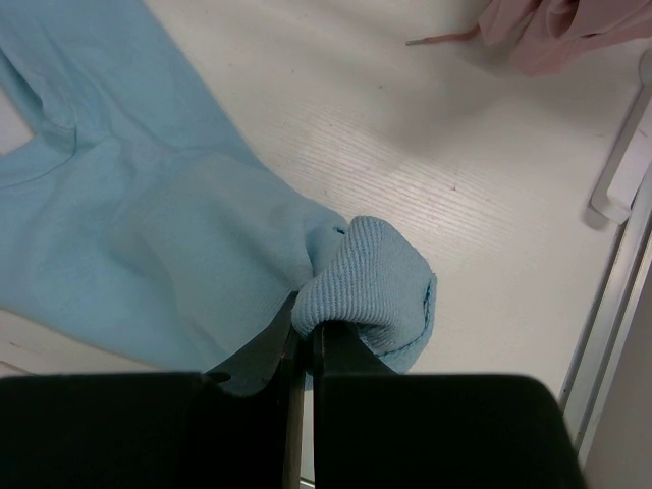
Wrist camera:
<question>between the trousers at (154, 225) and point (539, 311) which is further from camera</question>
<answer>point (539, 311)</answer>
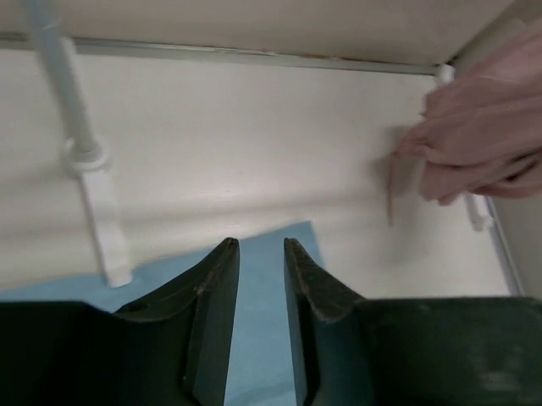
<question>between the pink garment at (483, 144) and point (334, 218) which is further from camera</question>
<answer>point (334, 218)</answer>
